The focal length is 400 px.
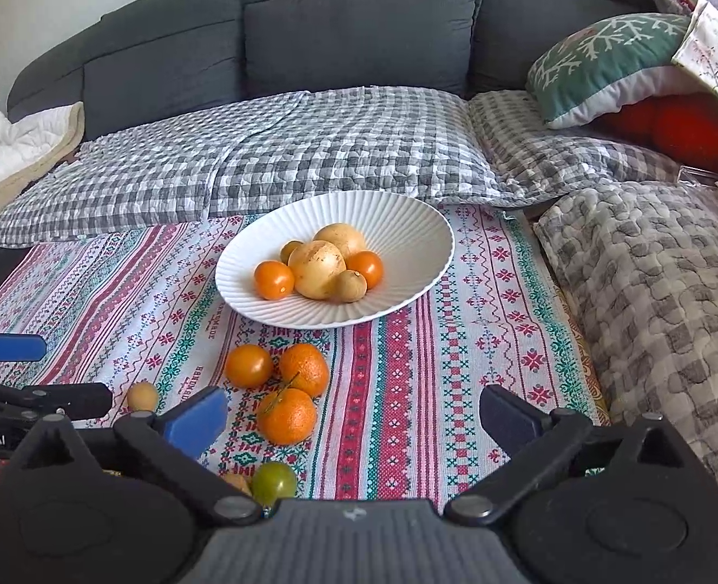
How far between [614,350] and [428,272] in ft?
0.524

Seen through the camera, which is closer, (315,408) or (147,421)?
(147,421)

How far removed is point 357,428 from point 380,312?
7.9 cm

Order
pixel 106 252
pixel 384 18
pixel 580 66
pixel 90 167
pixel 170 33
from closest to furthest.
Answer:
pixel 580 66 → pixel 106 252 → pixel 90 167 → pixel 384 18 → pixel 170 33

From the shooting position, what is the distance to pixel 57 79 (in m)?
0.965

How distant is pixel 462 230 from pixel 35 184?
102.4 cm

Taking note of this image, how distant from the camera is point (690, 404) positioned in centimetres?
17.1

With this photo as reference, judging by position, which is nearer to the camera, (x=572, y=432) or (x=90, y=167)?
(x=572, y=432)

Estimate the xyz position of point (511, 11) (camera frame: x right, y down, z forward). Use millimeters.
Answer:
(343, -628, 695)

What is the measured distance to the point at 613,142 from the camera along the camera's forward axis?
0.406 m

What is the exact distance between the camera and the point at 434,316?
1.068 ft

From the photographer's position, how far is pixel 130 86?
3.038 ft

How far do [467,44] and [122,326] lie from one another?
2.849ft

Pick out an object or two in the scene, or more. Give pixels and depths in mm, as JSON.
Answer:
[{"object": "checked quilt", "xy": [302, 155], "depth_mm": 499}, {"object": "orange tomato", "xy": [248, 366], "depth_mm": 281}]

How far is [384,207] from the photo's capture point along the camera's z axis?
41.4 cm

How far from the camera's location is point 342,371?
293 mm

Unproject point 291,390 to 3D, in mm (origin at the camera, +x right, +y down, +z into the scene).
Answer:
(-43, 63, 251)

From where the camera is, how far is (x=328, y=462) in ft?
0.760
